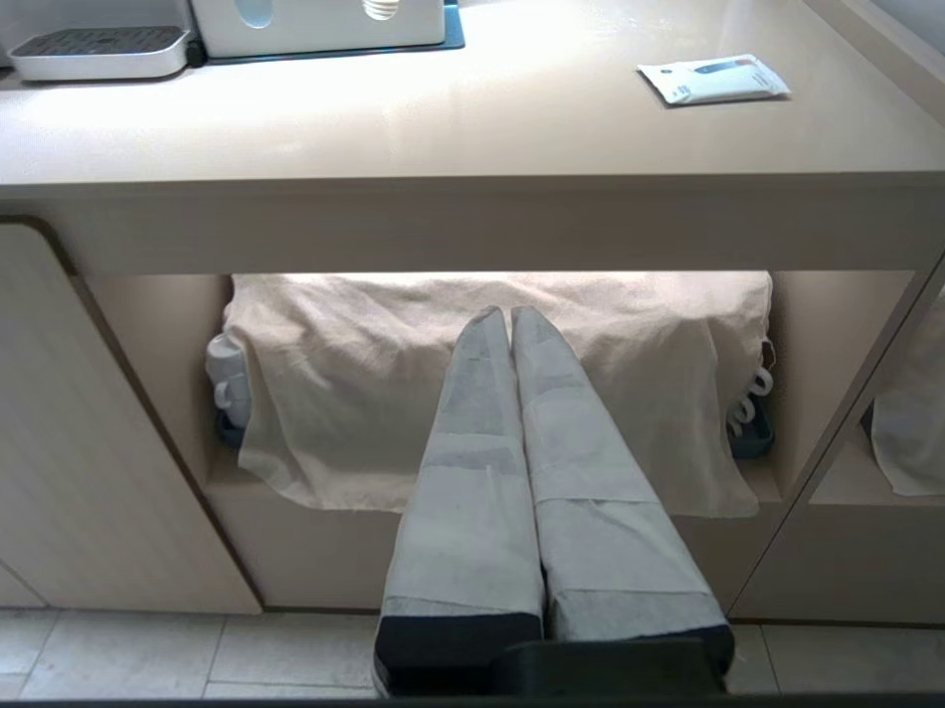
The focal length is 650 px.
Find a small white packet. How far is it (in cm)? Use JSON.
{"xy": [713, 80], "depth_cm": 64.5}
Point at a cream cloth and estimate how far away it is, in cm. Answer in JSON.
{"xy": [373, 397], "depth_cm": 89.9}
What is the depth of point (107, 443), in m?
0.825
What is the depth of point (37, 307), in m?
0.664
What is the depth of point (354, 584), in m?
1.102
